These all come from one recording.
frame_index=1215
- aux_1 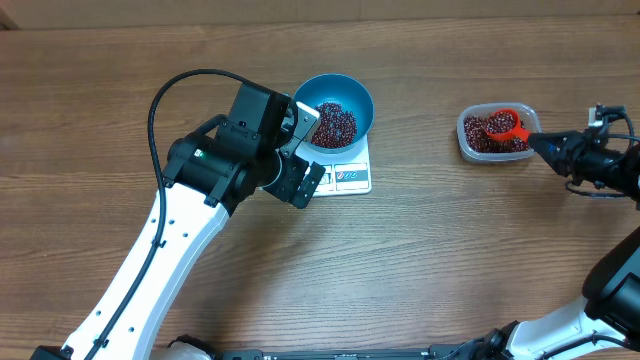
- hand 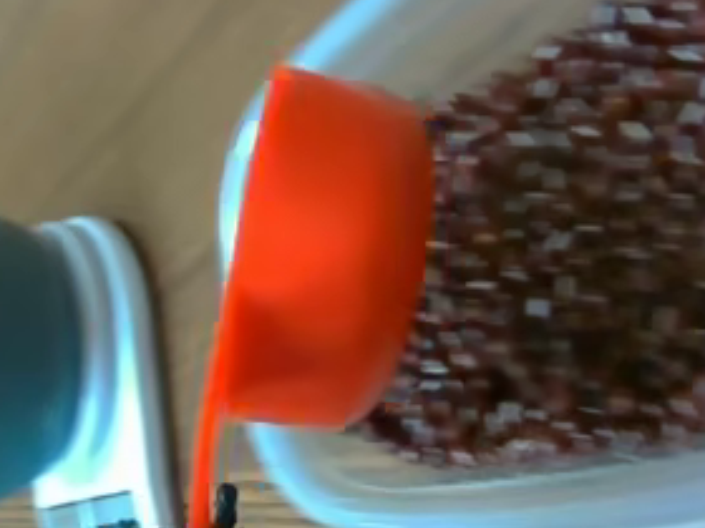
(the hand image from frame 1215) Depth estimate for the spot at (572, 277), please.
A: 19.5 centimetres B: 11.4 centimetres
A: 19.5 centimetres

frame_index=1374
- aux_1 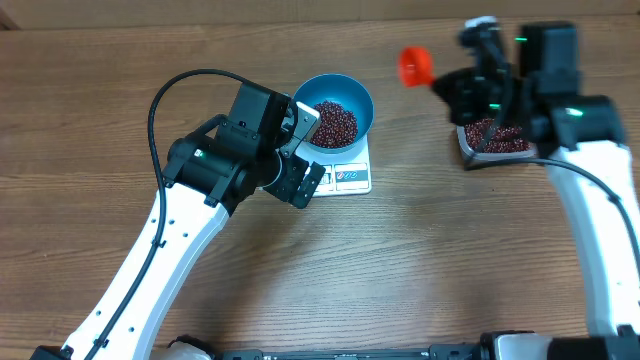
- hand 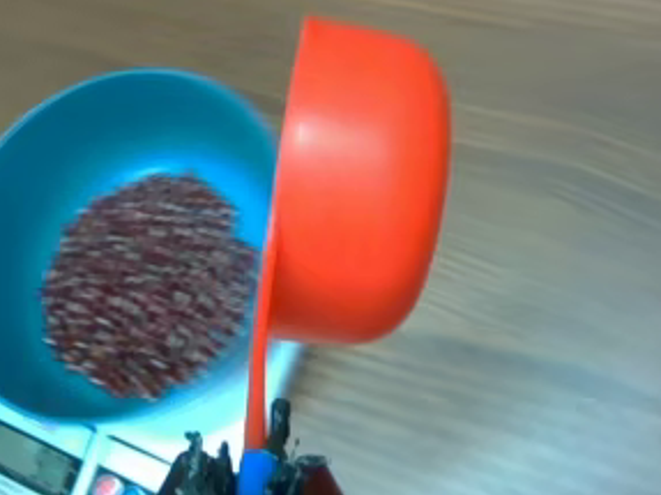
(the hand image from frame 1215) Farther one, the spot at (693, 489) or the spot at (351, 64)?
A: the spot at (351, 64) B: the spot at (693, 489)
A: the spot at (351, 64)

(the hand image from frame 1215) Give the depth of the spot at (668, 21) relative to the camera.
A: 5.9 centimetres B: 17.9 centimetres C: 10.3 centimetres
B: 17.9 centimetres

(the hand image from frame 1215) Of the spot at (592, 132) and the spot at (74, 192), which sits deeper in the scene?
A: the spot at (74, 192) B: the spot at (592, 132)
A: the spot at (74, 192)

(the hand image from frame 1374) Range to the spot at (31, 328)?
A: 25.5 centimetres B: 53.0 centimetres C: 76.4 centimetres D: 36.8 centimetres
D: 36.8 centimetres

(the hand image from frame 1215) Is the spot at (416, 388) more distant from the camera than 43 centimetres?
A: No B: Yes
A: No

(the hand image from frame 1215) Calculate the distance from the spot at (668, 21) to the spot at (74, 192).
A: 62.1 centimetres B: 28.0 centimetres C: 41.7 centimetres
C: 41.7 centimetres

